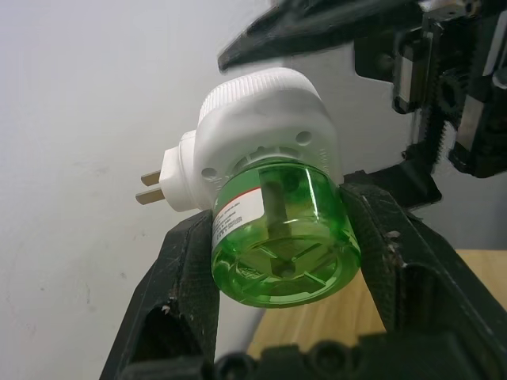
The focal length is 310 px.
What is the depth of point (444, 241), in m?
0.068
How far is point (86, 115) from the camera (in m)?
0.223
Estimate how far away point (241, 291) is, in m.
0.088
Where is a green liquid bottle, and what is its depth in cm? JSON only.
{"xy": [286, 249], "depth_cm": 8.0}
